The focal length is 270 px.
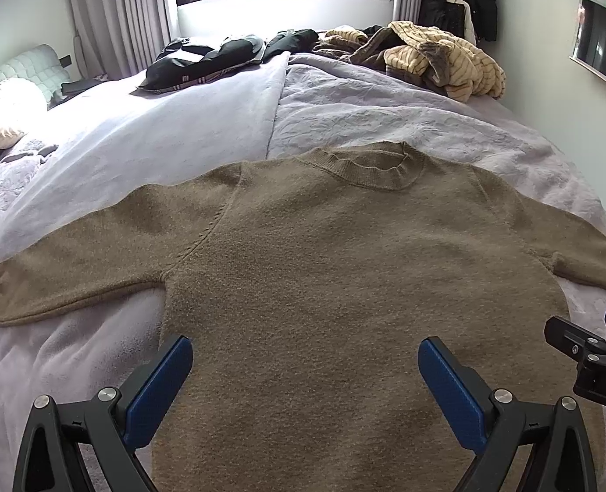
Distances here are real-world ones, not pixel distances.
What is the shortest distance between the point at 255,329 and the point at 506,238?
29.1 centimetres

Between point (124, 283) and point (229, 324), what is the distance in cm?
11.1

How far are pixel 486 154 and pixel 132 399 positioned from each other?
0.51m

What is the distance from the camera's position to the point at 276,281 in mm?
221

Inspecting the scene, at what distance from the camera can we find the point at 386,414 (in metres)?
0.15

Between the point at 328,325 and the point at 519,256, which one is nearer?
the point at 328,325

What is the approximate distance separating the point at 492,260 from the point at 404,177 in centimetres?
15.1

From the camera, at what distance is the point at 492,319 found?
7.59 inches

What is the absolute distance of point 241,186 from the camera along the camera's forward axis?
0.30 meters

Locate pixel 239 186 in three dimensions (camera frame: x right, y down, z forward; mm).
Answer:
(-73, -69, 302)

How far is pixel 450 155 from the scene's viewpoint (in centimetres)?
35.4

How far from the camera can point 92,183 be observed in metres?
0.31

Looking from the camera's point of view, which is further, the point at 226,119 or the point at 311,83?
the point at 311,83

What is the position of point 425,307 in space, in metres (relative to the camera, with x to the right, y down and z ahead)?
(0.103, 0.051, 0.206)

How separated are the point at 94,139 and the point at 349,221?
0.55 m

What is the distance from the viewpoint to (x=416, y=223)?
0.27 m

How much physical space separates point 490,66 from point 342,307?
2.634 feet

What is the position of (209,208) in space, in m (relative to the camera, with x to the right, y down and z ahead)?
(-0.099, -0.040, 0.275)

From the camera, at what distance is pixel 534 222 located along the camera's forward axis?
0.27 meters

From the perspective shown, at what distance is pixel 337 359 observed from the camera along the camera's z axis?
0.18 meters

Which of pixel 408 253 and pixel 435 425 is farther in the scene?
pixel 408 253

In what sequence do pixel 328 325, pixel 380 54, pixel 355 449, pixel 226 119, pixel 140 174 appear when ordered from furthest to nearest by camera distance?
pixel 380 54, pixel 226 119, pixel 140 174, pixel 328 325, pixel 355 449

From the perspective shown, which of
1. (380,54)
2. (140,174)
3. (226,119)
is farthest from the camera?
(380,54)
